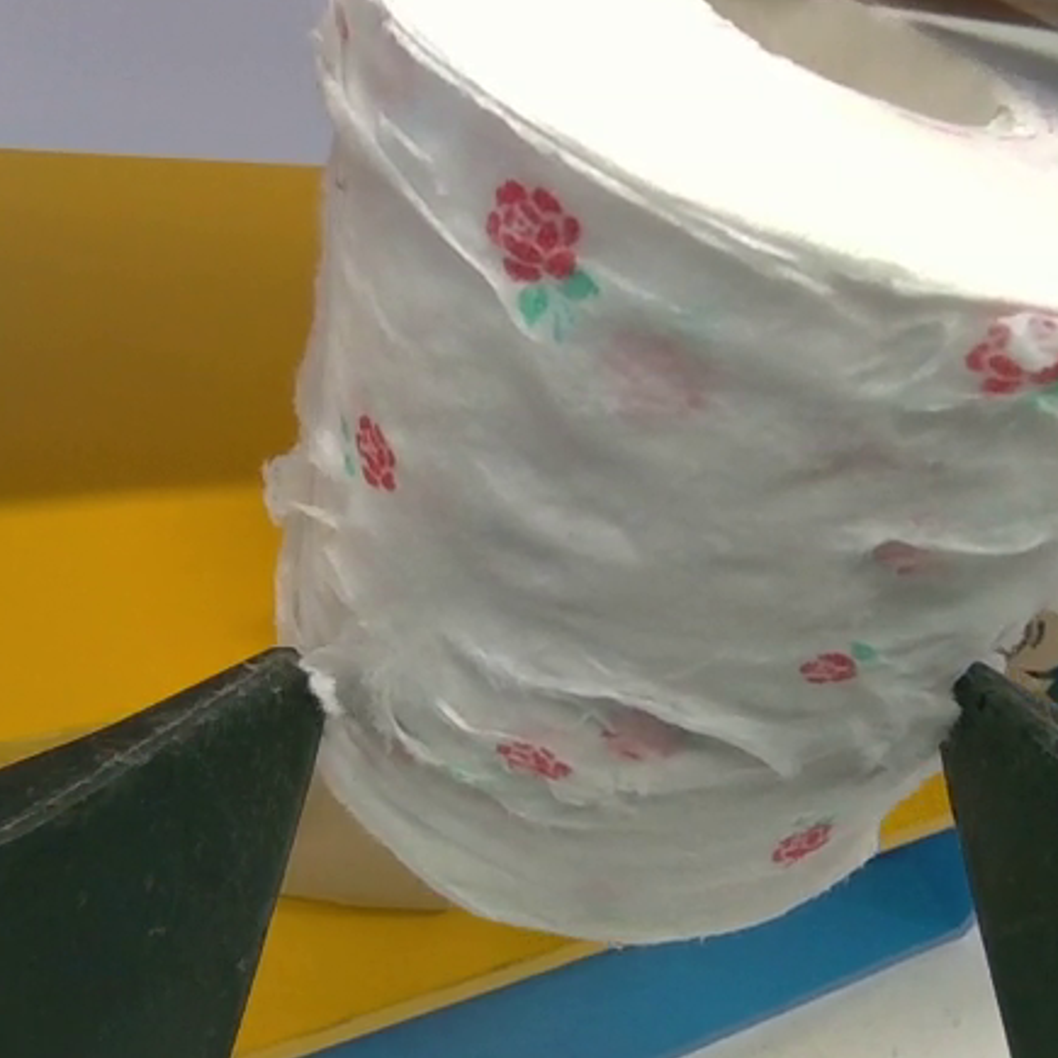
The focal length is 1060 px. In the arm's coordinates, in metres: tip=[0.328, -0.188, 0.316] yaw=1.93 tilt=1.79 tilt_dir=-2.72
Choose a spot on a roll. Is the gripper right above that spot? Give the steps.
Roll: pixel (813, 302)
Spot straight below the gripper: (575, 812)
Offset right in the image ≈ -0.002 m
Offset up in the image ≈ -0.029 m (measured in the arm's xy plane; from this camera angle, the point appears above the landing spot)
Image right, in the arm's axes = (cos(yaw), sin(yaw)) = (cos(1.93), sin(1.93)) = (-0.352, 0.936)
Image up, in the arm's axes = (-sin(yaw), cos(yaw)) = (-0.936, -0.352)
Move = offset right * image right + offset up * image up = -0.002 * (-0.352, 0.936) + (-0.029) * (-0.936, -0.352) = (0.028, 0.008) m
Goal = tip + move = (0.328, -0.188) + (0.028, 0.008) = (0.356, -0.180) m
Distance to move = sqrt(0.028^2 + 0.008^2) = 0.029 m
Lined up (within 0.02 m)? 0.029 >= 0.02, so no
